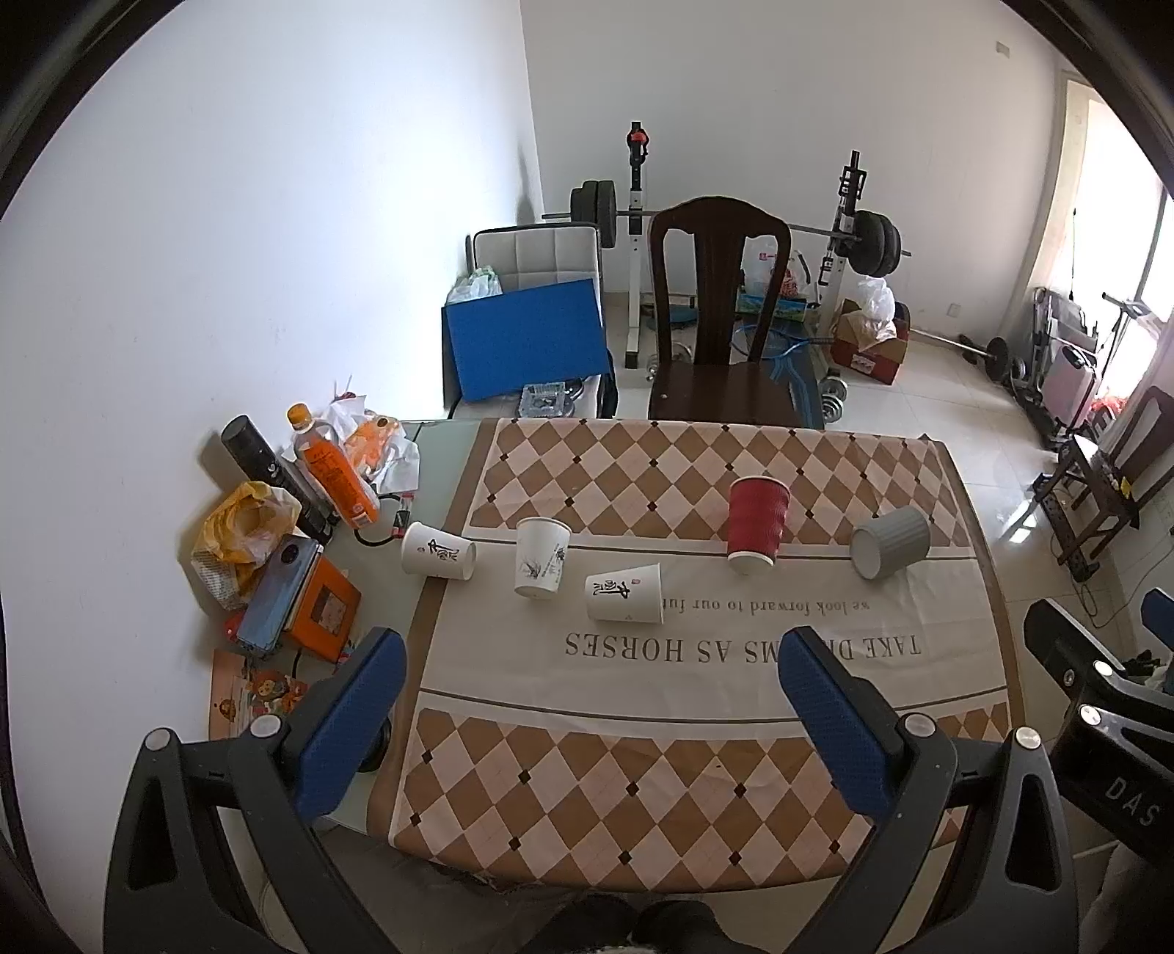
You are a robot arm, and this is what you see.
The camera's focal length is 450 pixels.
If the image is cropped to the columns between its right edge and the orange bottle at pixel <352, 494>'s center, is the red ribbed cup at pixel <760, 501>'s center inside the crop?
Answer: yes
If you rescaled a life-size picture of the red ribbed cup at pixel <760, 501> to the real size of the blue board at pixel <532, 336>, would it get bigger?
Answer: yes
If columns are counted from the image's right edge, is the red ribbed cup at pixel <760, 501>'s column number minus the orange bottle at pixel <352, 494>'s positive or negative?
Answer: negative
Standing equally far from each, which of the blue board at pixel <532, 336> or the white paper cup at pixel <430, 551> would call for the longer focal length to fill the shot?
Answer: the white paper cup
